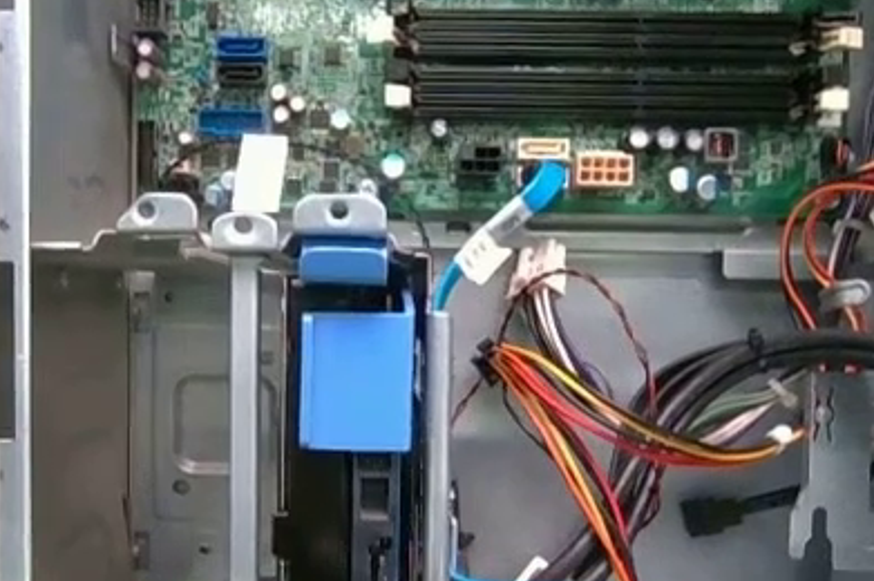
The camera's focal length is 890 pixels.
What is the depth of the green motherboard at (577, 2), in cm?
30.2
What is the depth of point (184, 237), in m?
0.17
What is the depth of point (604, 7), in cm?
29.9
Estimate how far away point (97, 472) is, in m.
0.28
